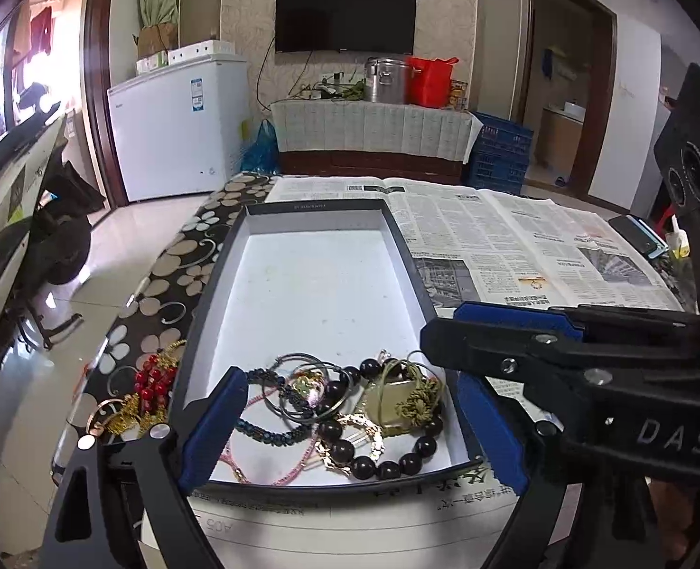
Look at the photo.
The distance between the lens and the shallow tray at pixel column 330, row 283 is 27.7 centimeters.
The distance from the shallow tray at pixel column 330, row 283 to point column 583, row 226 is 53.3 centimeters.
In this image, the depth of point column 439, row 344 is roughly 10.1 centimeters.
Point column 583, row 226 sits 44.7 centimeters from the camera.
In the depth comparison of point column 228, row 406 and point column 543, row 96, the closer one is point column 228, row 406.
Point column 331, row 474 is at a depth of 14.6 centimeters.
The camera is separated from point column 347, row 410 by 17.9 centimeters.
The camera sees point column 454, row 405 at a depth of 15.8 centimeters.
